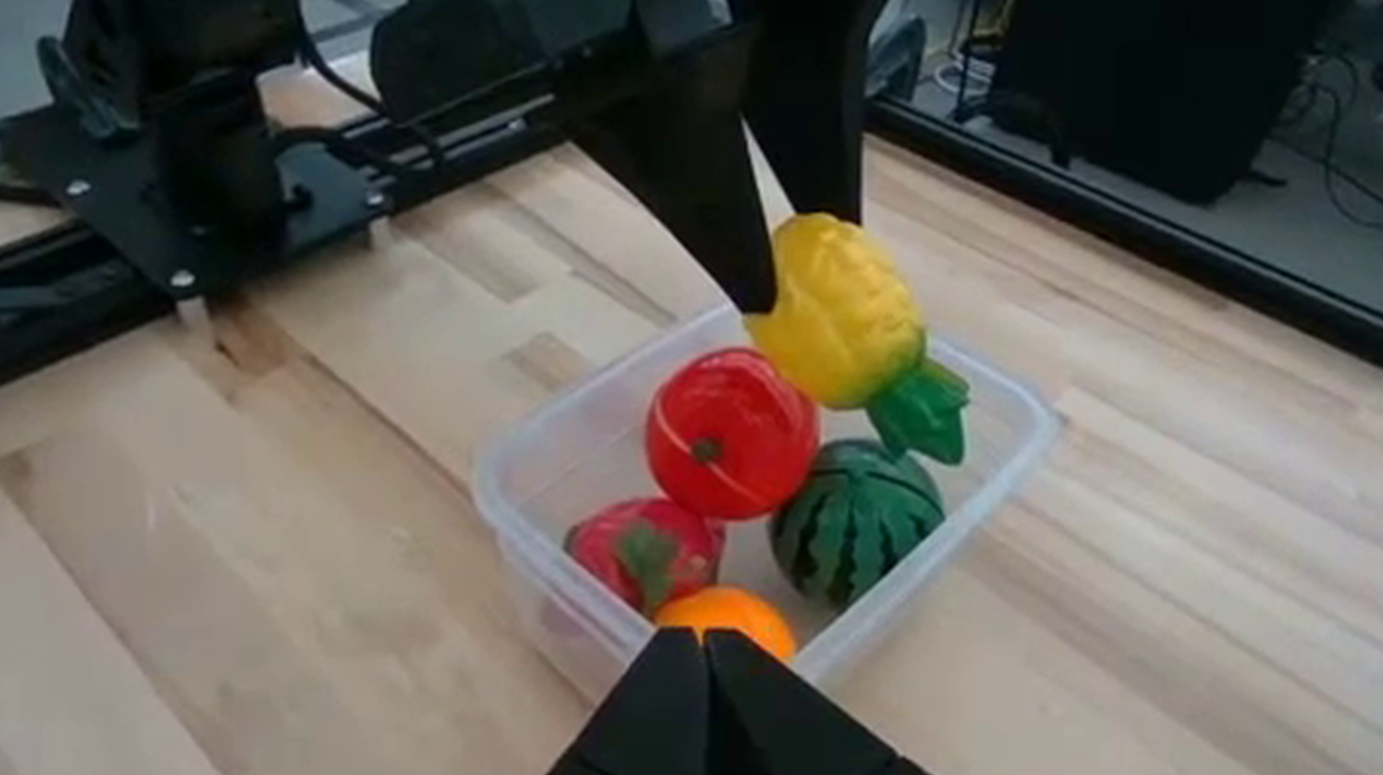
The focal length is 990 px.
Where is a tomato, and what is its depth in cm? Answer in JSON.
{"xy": [731, 430], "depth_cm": 31.8}
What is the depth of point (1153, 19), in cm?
214.1
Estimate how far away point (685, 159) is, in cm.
24.3
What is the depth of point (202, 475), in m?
0.40
